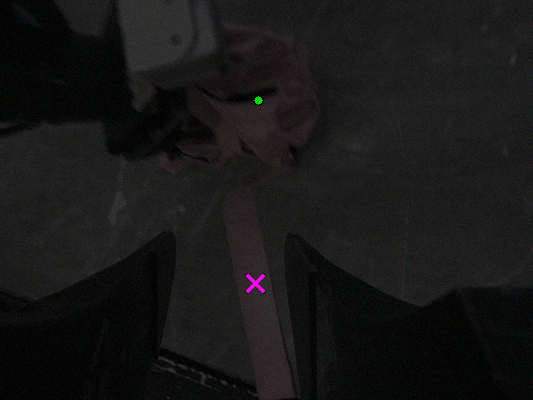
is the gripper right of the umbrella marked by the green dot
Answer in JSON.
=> {"estimate": false}
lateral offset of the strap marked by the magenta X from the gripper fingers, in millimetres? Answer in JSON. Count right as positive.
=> {"right_mm": 15}
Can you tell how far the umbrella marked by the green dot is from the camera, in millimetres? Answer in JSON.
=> {"estimate_mm": 235}
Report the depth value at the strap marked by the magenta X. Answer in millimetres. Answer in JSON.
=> {"estimate_mm": 315}
